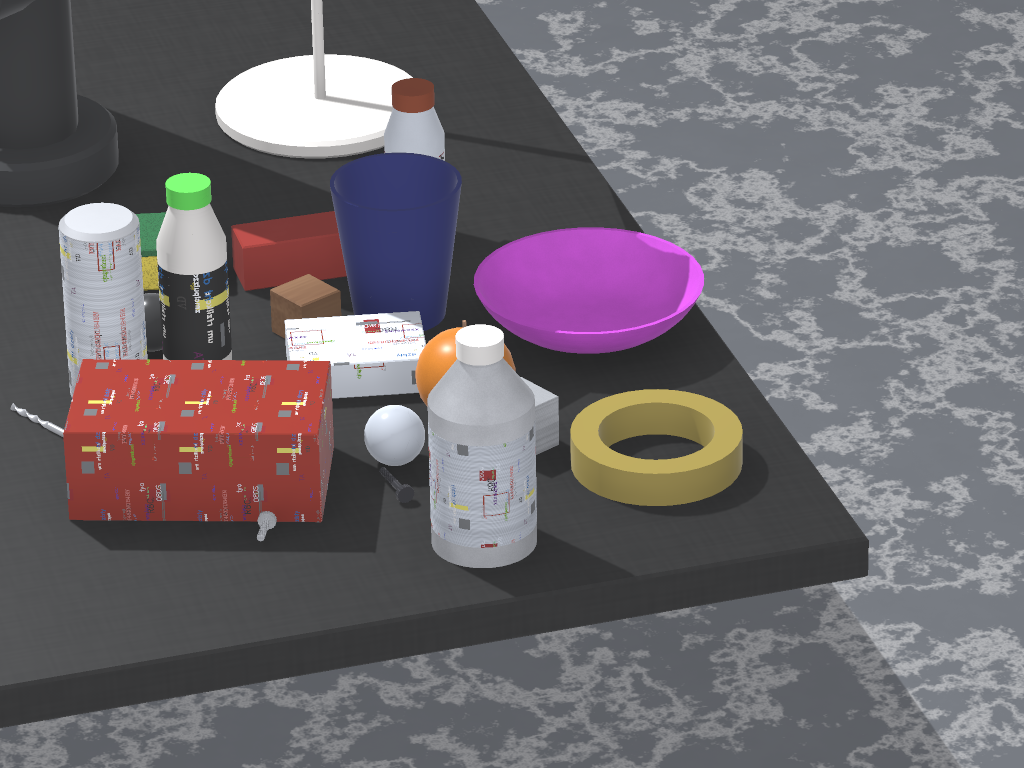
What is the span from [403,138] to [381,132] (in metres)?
0.182

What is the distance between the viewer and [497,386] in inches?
117.11

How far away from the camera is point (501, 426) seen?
9.754ft

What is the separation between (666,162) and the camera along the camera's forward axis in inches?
199.90

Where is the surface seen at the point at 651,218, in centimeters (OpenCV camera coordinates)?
(14.4, -17.1, 496.3)

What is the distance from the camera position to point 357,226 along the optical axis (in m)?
3.250

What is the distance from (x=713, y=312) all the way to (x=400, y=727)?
2.651 feet

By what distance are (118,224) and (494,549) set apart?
13.86 inches

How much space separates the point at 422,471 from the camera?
3128 millimetres

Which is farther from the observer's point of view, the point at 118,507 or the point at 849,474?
the point at 849,474

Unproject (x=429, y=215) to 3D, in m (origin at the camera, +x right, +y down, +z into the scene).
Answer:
(-0.056, -0.114, 3.243)

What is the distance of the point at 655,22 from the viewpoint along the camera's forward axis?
17.682 ft

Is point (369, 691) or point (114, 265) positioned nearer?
point (114, 265)

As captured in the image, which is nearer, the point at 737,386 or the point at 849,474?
the point at 737,386

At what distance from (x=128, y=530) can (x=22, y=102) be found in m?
0.505

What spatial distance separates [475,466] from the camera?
2.984 meters

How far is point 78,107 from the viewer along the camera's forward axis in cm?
353.9
